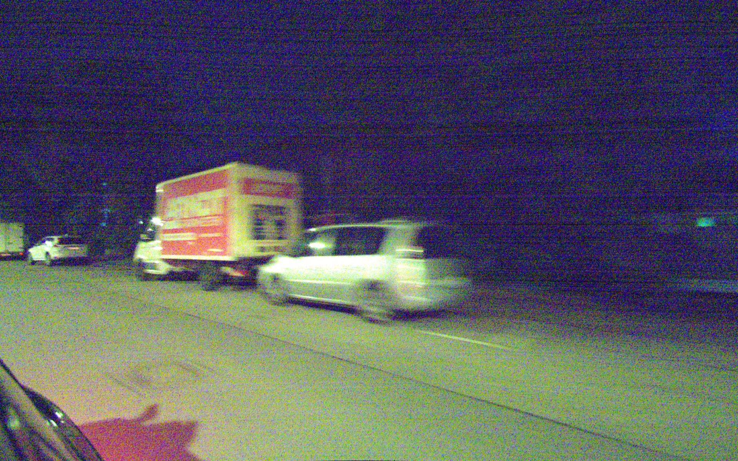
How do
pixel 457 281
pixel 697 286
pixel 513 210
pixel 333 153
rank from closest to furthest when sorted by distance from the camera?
pixel 457 281 → pixel 697 286 → pixel 513 210 → pixel 333 153

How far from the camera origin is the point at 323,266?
7.15 m

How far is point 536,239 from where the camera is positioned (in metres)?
9.62

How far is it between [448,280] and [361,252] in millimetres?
1518

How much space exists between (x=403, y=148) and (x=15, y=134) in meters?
35.2

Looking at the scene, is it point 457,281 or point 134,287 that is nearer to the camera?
point 457,281

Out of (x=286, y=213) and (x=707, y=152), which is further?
(x=286, y=213)

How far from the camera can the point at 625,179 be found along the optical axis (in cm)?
714

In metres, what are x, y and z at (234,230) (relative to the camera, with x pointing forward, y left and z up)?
(9.48, 3.18, -0.03)

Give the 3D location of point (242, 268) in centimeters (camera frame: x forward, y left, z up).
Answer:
(1007, 317, -101)

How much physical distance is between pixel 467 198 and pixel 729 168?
576 cm

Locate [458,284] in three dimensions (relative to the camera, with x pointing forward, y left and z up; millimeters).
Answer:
(6633, -1648, -930)

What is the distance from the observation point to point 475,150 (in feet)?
30.0

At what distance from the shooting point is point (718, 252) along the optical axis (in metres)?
8.35

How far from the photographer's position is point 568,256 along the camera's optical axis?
30.1ft

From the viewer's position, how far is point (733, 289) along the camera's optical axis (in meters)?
8.19

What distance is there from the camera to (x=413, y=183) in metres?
11.2

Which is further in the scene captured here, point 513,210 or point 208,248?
point 513,210

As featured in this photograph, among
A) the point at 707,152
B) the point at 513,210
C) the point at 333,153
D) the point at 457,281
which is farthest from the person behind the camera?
the point at 333,153

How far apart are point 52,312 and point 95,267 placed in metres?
16.3

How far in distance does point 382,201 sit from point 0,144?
39219mm

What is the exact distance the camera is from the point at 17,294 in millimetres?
10515

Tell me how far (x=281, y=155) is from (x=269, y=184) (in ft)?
52.5
